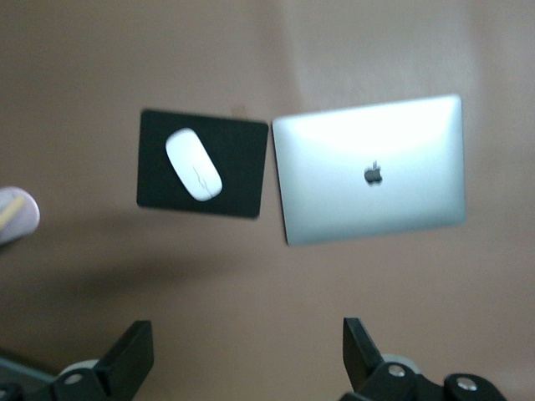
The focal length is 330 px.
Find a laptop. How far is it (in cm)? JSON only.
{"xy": [369, 170], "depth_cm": 52.9}
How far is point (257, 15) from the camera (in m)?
0.495
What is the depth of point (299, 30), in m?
0.499
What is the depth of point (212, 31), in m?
0.498
